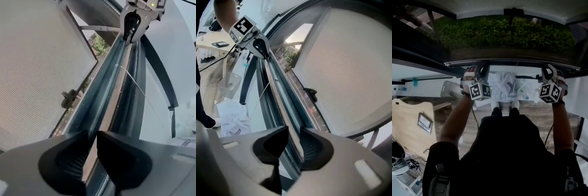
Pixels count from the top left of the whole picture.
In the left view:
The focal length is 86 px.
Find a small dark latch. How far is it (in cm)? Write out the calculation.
Position in the image: (69, 97)
Edge pixels: (62, 107), (71, 89)
Apparent size = √((71 − 62)² + (107 − 89)²) = 20 px
Real size ≈ 11.7 cm
Distance from the camera = focal length × real size ÷ apparent size = 86 × 11.7 ÷ 20 = 50.3 cm
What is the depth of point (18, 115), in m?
0.289
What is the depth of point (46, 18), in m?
0.367
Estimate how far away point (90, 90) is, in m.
0.132
